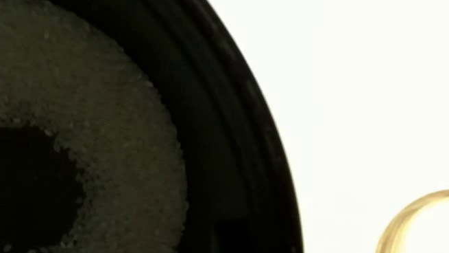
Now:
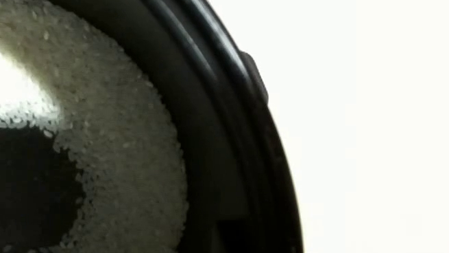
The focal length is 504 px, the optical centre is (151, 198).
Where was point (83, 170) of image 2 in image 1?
moved
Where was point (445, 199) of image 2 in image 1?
[378, 183]
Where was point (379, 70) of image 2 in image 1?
[335, 64]
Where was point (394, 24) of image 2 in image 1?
[353, 24]
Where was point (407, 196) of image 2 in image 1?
[345, 177]
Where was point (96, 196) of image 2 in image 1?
moved
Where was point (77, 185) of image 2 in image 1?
moved
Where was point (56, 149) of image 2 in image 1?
moved
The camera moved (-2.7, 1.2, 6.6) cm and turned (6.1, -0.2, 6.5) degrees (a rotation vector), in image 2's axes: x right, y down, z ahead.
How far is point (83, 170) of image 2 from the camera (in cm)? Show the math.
Match in image 1: it moved, so can't triangulate
Depth by eye ≈ 21.0 cm
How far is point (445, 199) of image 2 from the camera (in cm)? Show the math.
Match in image 1: (378, 183)
Lens distortion: small
Without the rotation = (378, 183) rotated by (-6.1, 0.2, -6.5) degrees = (380, 211)
Disparity in x = 380 − 445 = -65 px
Pixels from centre = 380 − 151 = 229 px
Depth = (focal length × move right − pixels from centre × move ahead) / disparity = (504 × (-2.7) − 229 × 6.6) / (-65) = (-1360.8 − 1511.4) / (-65) = -2872.2 / (-65) = 44.2 cm
